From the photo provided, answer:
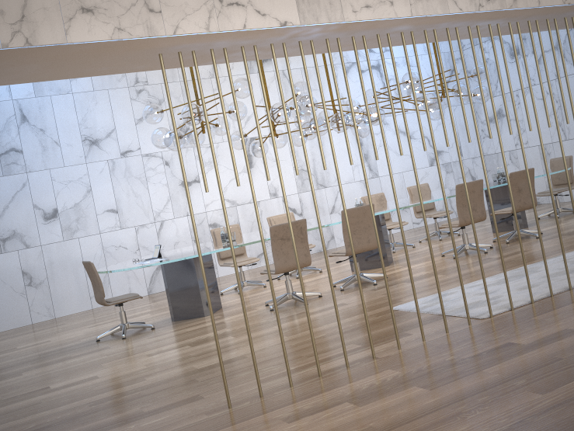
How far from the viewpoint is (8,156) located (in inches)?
448

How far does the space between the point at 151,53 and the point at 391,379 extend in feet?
9.09

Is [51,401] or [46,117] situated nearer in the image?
[51,401]

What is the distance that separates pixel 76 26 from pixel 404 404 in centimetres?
300

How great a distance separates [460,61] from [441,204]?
341 centimetres

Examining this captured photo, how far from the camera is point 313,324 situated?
6.92m

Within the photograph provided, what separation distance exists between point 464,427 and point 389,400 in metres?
0.71

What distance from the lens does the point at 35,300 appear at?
1146 cm

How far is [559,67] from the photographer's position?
1375 cm

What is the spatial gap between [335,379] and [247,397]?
0.64 metres

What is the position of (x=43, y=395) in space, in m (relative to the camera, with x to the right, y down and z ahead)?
(-2.17, 1.60, 6.16)

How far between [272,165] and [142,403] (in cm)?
870

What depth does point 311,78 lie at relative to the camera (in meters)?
14.1

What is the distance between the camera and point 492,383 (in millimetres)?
4198

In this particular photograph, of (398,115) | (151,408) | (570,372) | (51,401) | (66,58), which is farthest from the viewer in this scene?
(398,115)

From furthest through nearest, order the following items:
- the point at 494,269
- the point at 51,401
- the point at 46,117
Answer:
the point at 46,117 > the point at 494,269 > the point at 51,401

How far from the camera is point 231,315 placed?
332 inches

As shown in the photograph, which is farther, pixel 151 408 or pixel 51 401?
pixel 51 401

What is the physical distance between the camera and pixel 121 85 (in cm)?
1230

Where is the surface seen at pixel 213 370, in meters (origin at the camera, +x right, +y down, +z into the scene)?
(-0.62, 1.31, 5.87)

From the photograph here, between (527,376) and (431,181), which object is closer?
(527,376)

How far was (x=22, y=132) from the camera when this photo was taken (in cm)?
1149

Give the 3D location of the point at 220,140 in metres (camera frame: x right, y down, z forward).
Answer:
(-1.28, -1.43, 13.10)
